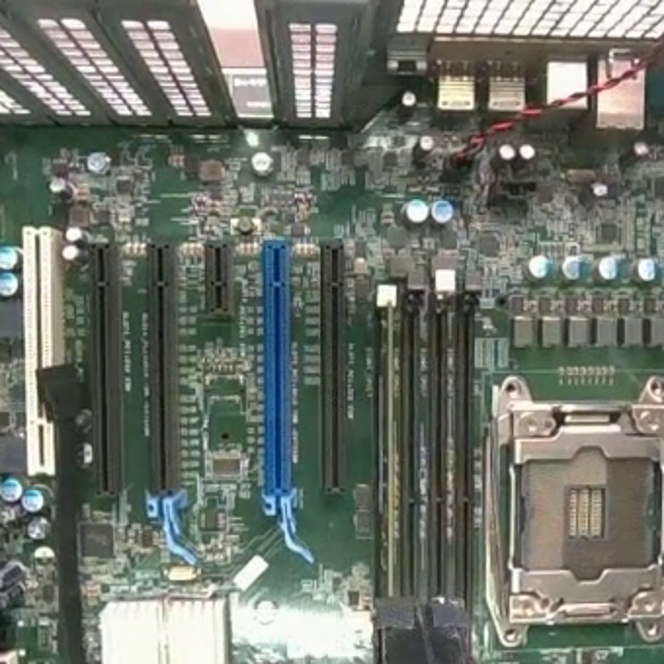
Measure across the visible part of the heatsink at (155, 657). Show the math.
True size ≈ 4.5 cm
Endpoints: (102, 659), (228, 655)
Apparent size = √((228 − 102)² + (659 − 655)²) = 126 px
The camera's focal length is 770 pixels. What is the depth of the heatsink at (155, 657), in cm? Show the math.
Depth = focal length × true size / apparent size = 770 × 4.5 / 126 = 27.5 cm
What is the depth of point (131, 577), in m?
0.283
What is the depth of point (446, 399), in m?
0.286
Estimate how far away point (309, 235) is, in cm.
28.2
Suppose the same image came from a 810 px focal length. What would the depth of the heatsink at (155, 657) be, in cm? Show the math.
Depth = focal length × true size / apparent size = 810 × 4.5 / 126 = 28.9 cm
